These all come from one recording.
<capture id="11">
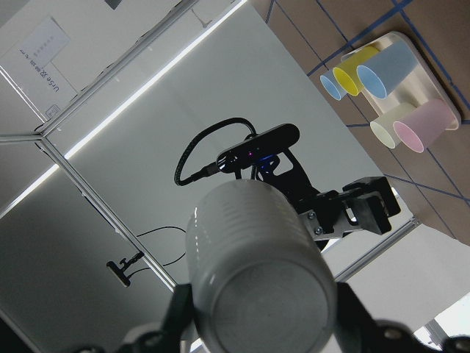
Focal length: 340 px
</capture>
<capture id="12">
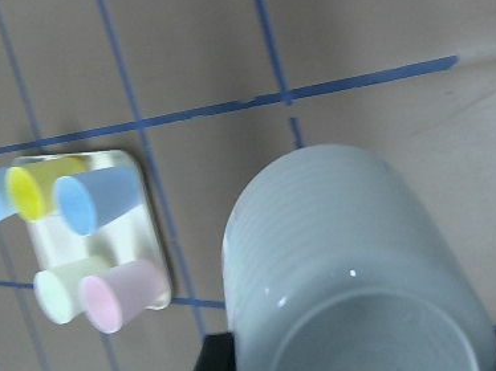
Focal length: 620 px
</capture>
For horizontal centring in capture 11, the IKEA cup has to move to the left.
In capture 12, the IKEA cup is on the left.
